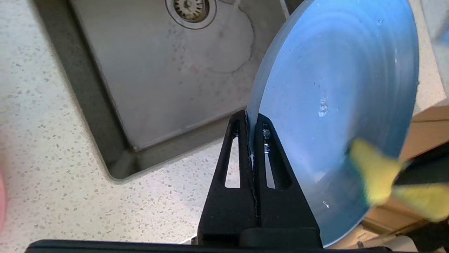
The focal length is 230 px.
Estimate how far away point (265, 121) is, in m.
0.120
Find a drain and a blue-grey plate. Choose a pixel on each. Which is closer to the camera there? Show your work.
Drain: pixel (192, 12), depth ≈ 55.1 cm
Blue-grey plate: pixel (334, 91), depth ≈ 18.4 cm
Compare the depths: 18.4 < 55.1
Answer: blue-grey plate
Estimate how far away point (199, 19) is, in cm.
55.5
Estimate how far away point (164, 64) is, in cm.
51.5
